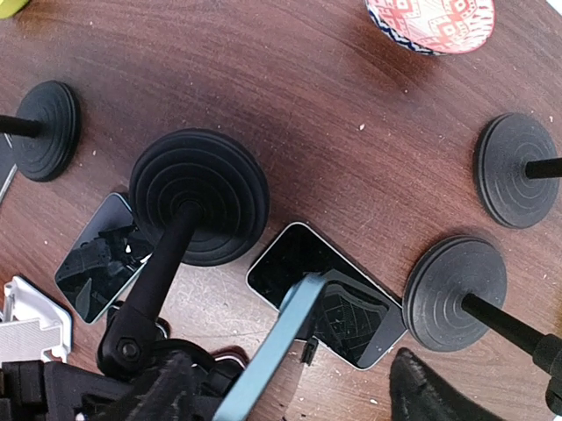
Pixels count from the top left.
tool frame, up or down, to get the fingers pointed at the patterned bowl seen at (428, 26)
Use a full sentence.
In the gripper's own frame, the vertical direction toward the patterned bowl seen at (428, 26) is up.

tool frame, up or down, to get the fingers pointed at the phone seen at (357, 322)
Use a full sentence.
In the end effector's frame, pointing straight at the phone seen at (357, 322) requires the gripper to move down.

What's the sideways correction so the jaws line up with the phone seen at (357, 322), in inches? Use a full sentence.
The lateral shift required before the jaws line up with the phone seen at (357, 322) is 2.4 inches to the right.

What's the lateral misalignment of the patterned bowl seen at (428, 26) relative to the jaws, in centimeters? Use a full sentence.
The side offset from the fingertips to the patterned bowl seen at (428, 26) works out to 12.7 centimeters to the right.

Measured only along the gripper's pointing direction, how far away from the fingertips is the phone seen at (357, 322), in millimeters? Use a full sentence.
The forward offset of the phone seen at (357, 322) from the gripper's fingertips along the gripper's axis is 120 millimeters.

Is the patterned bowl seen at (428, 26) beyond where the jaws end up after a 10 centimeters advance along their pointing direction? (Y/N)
Y

